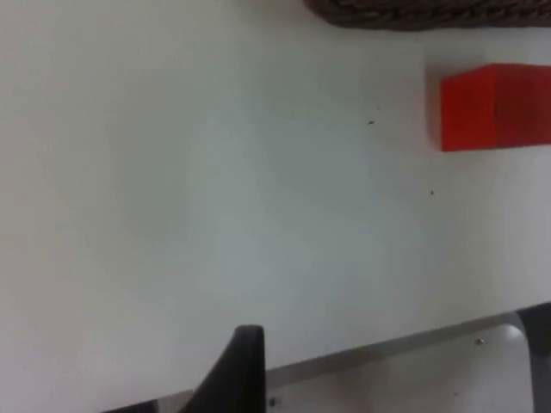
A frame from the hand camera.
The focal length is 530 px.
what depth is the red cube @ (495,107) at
12.5 inches

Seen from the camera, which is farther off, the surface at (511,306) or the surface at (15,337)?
the surface at (511,306)

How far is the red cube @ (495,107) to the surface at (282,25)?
5.4 inches

